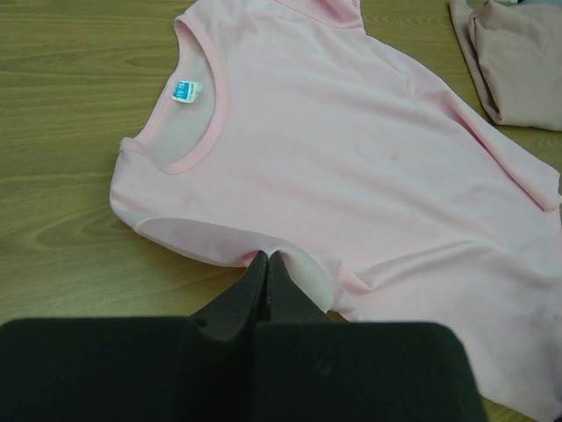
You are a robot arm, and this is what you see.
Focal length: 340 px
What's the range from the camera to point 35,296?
26.3 cm.

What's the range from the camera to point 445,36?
55.0 cm.

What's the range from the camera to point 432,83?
50.1 cm.

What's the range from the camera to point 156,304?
29.1 cm.

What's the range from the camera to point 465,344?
38.7 cm.

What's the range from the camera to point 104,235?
29.3 cm.

